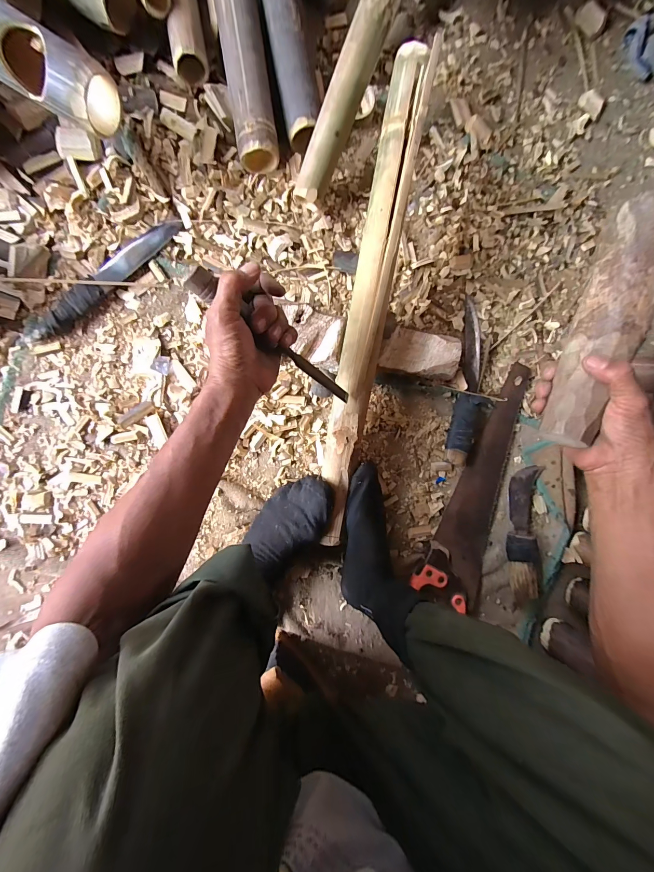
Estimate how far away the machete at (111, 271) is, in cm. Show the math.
Opposite edges: (34, 340), (175, 220)
Real size ≈ 27.5 cm
Size in the image = √((175 - 34)² + (340 - 220)²) = 185 px
Focal length ≈ 320 px
Depth = focal length × real size / size in the image = 320 × 27.5 / 185 = 47.6 cm
